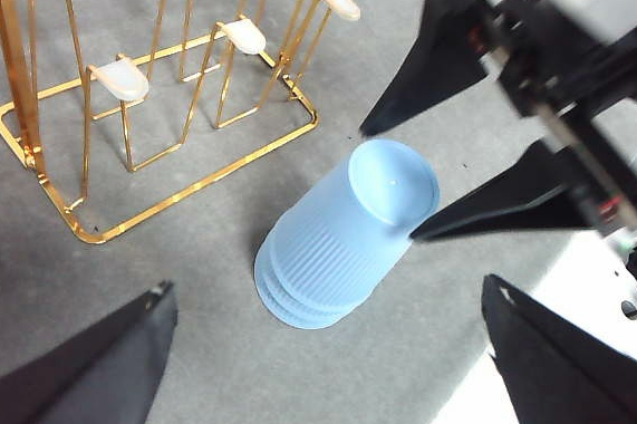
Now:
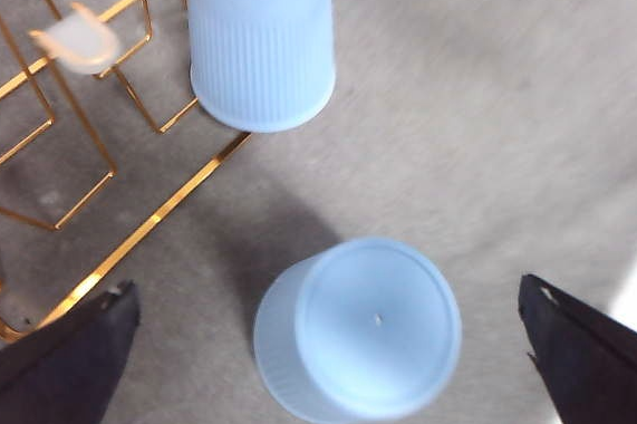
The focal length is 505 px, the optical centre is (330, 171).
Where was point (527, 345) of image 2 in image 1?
[445, 332]
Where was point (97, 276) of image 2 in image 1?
[154, 210]
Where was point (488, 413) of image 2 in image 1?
[413, 371]
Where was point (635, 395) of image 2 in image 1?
on the gripper
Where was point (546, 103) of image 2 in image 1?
[478, 180]
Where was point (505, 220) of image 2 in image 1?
[442, 247]
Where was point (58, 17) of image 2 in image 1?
[161, 34]
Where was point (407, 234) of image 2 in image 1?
hidden
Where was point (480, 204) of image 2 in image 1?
hidden
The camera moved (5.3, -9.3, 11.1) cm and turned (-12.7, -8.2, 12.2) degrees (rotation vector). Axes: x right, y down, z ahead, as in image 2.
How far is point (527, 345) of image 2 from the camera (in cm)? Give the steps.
In image 1: (445, 332)
Lens distortion: small
Without the rotation = (445, 332) rotated by (12.7, 8.2, -12.2) degrees = (538, 185)
Shift in y = 185 - 345 = -160 px
Pixels from centre = 185 - 171 = 14 px
Depth = (focal length * move down - pixels from centre * move ahead) / shift = (505 * (-9.3) - 14 * 11.1) / (-160) = (-4696.5 - 155.4) / (-160) = -4851.9 / (-160) = 30.3 cm
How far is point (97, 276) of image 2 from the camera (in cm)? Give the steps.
In image 1: (154, 210)
Lens distortion: small
Without the rotation = (154, 210) rotated by (12.7, 8.2, -12.2) degrees = (231, 126)
Shift in y = 126 - 276 = -150 px
Pixels from centre = 126 - 171 = -45 px
Depth = (focal length * move down - pixels from centre * move ahead) / shift = (505 * (-9.3) - (-45) * 11.1) / (-150) = (-4696.5 - (-499.5)) / (-150) = -4197 / (-150) = 28.0 cm
